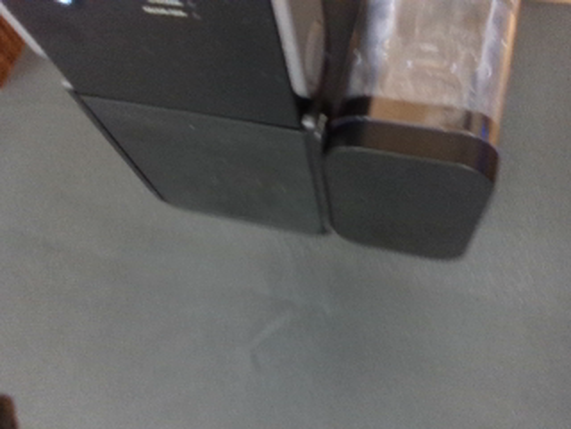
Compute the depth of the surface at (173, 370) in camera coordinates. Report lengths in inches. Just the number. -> 16.3
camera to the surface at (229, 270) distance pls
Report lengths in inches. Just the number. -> 17.4
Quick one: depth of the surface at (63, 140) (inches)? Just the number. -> 20.4
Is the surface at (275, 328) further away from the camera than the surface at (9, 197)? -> No.
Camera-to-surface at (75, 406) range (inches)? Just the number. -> 16.4
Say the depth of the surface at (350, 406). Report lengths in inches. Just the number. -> 15.3
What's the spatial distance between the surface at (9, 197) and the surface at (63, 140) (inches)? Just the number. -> 2.8
